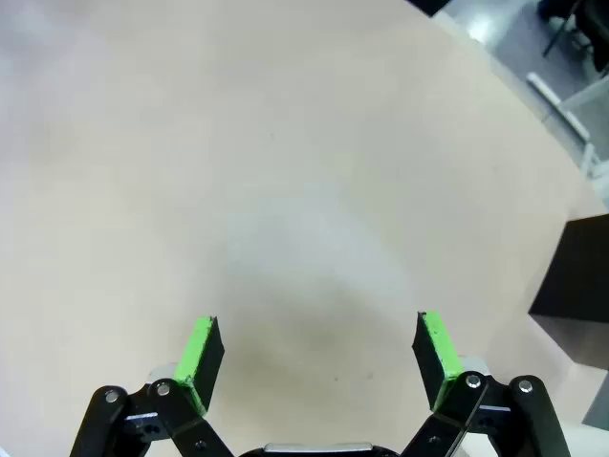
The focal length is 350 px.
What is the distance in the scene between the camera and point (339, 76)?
272mm

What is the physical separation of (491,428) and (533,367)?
0.263 m

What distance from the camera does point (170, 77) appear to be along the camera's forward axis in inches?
9.96

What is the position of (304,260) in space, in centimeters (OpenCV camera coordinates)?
(0.0, 2.3, 25.1)

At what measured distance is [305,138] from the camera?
262mm

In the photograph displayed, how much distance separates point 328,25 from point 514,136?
0.678ft

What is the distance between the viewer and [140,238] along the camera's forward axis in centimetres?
23.7

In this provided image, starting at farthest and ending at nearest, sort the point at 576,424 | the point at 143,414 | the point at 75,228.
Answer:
1. the point at 576,424
2. the point at 75,228
3. the point at 143,414

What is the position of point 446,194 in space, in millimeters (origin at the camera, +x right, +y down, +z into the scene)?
(118, -29, 273)

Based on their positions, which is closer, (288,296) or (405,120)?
(288,296)

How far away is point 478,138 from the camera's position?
0.285m

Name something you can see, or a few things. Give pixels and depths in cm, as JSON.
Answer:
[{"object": "black box", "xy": [576, 276], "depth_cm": 23.9}]

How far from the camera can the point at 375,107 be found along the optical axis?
273mm

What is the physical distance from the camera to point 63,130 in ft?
0.774

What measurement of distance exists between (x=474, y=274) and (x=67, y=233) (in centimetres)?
33.3

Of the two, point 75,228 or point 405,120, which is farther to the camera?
point 405,120

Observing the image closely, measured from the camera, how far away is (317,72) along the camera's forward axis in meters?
0.270

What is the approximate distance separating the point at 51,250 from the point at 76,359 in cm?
8.8
